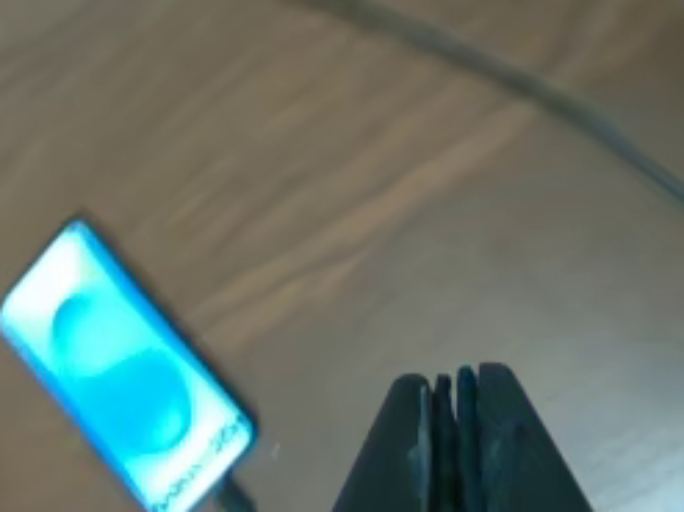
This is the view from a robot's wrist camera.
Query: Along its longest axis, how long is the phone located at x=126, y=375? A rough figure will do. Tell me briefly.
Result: I'd put the phone located at x=126, y=375 at 16 centimeters.
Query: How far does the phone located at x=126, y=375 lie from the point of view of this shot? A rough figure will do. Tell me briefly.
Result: Depth: 48 centimeters.
